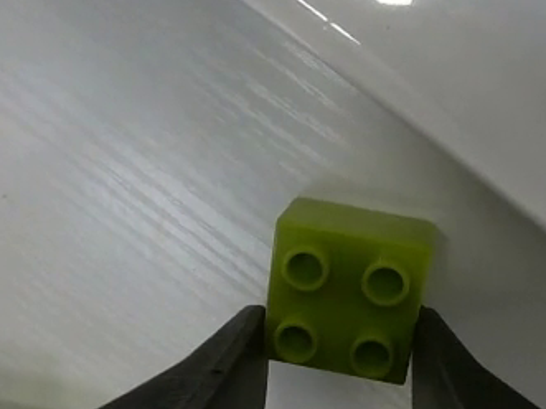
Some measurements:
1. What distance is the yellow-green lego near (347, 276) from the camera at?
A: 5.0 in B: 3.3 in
A
